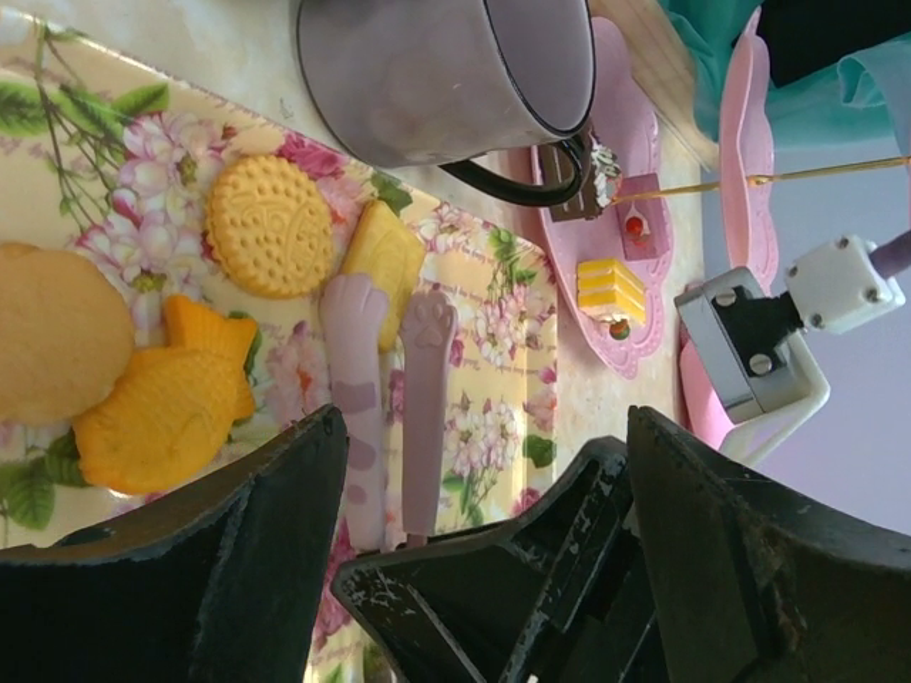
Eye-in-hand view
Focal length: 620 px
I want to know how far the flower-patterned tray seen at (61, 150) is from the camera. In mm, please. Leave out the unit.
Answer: 161
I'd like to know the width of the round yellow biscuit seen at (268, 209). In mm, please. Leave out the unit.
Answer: 43
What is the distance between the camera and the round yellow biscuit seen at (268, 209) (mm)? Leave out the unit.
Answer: 203
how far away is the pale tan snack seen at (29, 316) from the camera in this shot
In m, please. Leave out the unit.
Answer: 0.14
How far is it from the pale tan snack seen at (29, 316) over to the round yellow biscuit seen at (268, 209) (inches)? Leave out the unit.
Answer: 3
